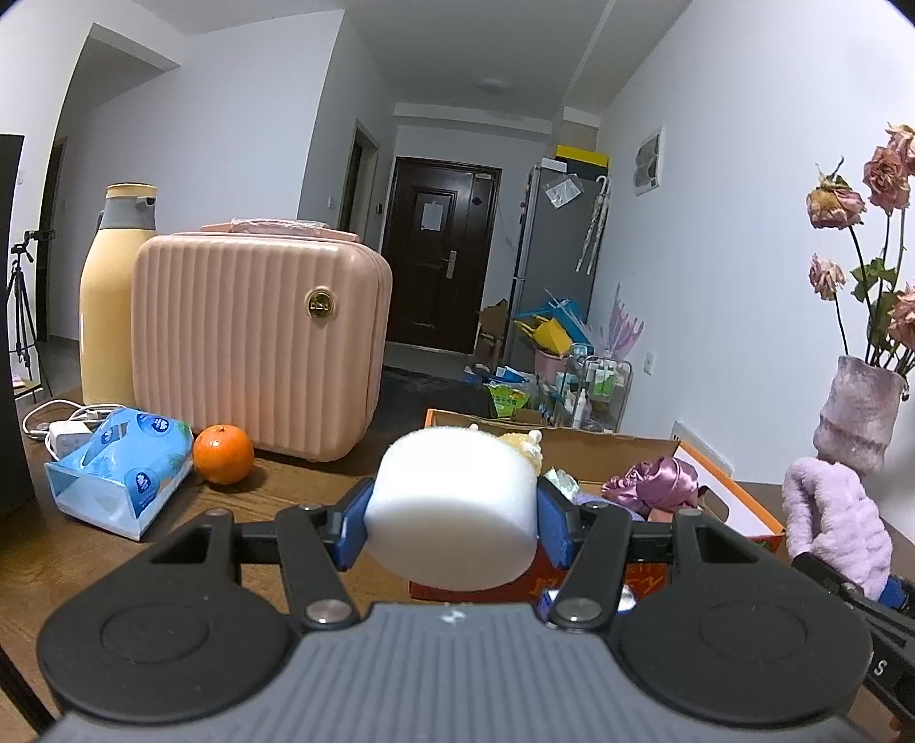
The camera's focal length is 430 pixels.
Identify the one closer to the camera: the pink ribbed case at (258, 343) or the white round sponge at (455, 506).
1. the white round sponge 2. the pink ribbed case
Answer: 1
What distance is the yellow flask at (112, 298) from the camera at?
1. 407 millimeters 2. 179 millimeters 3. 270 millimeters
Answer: 1
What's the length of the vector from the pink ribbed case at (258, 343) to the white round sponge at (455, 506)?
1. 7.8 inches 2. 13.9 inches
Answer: 2
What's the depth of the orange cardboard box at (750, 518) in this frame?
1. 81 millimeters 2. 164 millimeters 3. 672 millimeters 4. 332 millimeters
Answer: 4
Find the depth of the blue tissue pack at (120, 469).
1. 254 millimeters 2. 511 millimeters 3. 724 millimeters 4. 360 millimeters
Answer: 1
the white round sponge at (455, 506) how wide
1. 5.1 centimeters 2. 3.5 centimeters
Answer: 1
